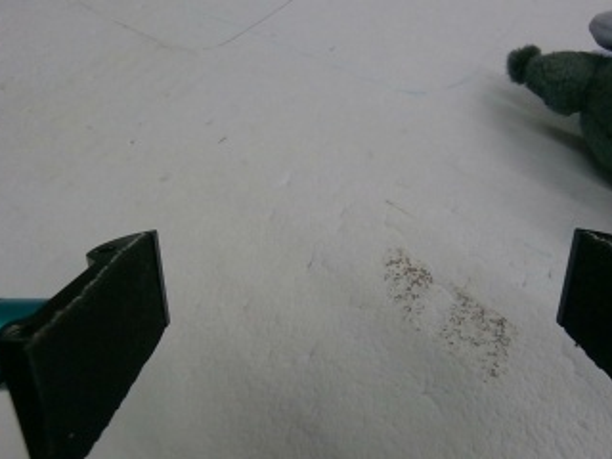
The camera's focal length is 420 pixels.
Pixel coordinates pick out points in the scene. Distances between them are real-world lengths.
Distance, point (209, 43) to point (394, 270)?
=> 17.9cm
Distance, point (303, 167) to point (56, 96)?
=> 14.6cm
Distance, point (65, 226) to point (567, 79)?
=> 21.0cm
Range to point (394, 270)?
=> 15.1cm
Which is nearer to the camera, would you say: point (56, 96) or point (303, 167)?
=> point (303, 167)
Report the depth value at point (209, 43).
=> 24.4cm
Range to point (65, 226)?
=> 17.3cm
